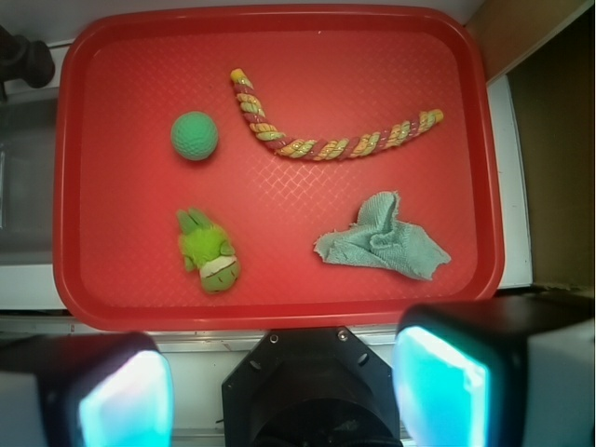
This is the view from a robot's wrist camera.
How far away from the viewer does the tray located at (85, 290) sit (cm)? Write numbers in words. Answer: twenty-seven centimetres
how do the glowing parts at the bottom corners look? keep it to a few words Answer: blurry and overexposed
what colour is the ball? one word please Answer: green
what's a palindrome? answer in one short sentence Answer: it's a word or phrase that reads the same forwards and backwards.
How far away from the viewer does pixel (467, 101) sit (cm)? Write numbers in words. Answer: twenty-eight centimetres
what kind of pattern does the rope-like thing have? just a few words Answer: twisted multicoloured spiral stripes
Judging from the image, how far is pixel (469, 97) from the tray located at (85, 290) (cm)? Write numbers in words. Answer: forty centimetres
